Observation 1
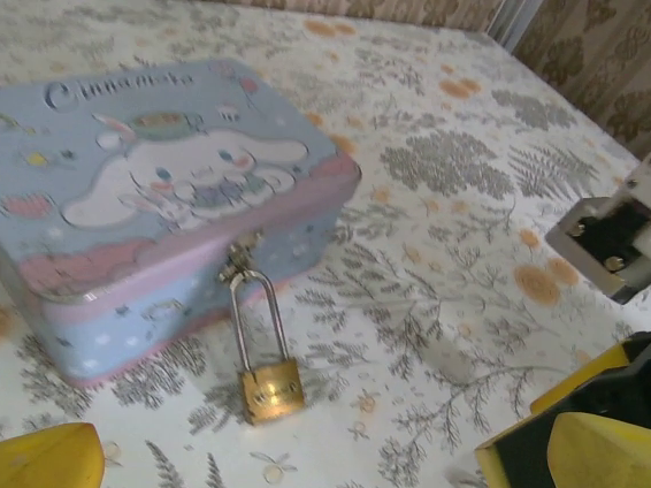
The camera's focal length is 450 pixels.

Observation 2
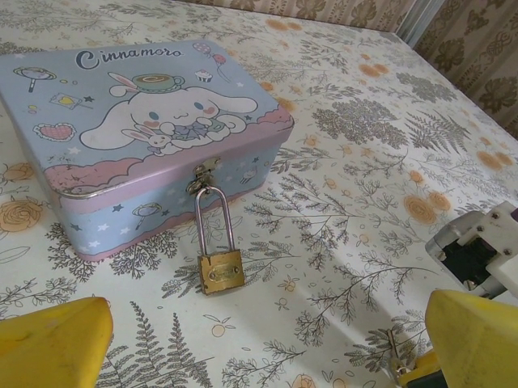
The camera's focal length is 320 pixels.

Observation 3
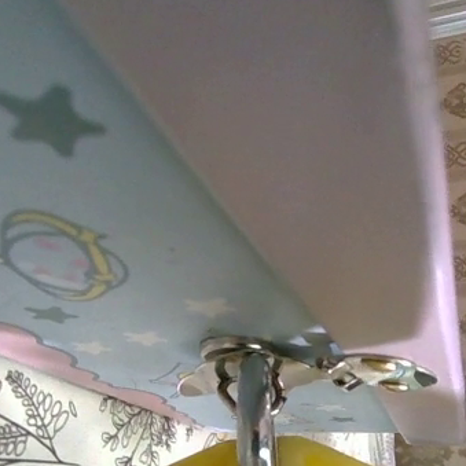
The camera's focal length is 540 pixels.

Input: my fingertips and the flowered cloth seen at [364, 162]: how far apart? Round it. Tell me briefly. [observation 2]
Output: Around 31 cm to the flowered cloth seen at [364, 162].
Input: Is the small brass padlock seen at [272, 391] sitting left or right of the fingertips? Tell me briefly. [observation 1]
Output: Pretty sure it's left.
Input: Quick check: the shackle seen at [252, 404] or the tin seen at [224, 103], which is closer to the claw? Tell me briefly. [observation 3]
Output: The nearer one: the shackle.
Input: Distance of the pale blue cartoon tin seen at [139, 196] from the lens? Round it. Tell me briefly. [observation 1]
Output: 19 cm, roughly.
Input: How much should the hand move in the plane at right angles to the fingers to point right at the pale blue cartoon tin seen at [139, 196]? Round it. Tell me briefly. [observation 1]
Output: Roughly 8 cm left and 2 cm up.
